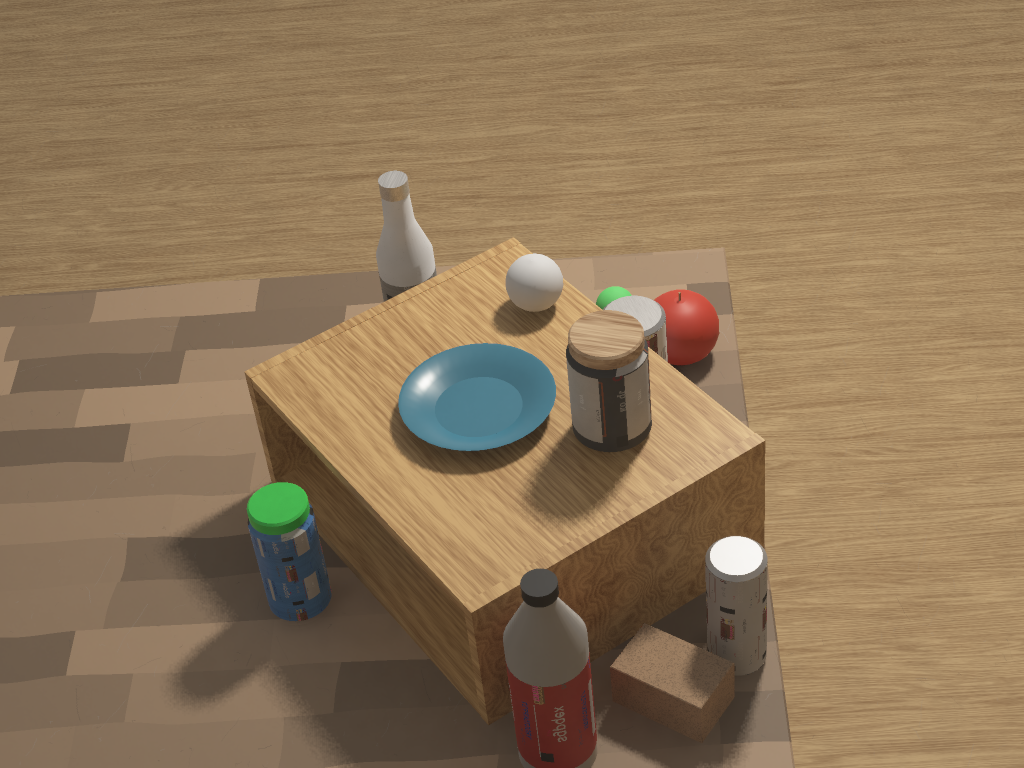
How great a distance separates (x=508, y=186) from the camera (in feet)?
11.231

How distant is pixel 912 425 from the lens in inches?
112.75

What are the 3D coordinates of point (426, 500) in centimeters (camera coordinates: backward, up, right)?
(-163.3, -10.3, -7.6)

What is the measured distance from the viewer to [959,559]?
2653mm

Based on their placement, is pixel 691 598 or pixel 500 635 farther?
pixel 691 598

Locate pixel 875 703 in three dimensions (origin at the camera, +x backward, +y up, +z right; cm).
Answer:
(-247.7, -43.0, 48.9)

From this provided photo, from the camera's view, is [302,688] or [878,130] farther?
[878,130]

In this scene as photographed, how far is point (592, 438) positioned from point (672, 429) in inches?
3.13

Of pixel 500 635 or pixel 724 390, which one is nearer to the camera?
pixel 500 635

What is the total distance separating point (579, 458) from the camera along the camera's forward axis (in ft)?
5.432

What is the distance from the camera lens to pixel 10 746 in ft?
5.451

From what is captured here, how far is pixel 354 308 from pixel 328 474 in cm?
27.8

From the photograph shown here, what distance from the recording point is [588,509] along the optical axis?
1.608 meters

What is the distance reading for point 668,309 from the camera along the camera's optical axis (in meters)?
1.920

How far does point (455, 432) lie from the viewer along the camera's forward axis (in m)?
1.689

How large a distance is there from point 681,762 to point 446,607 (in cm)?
27.5

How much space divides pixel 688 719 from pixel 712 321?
1.621ft
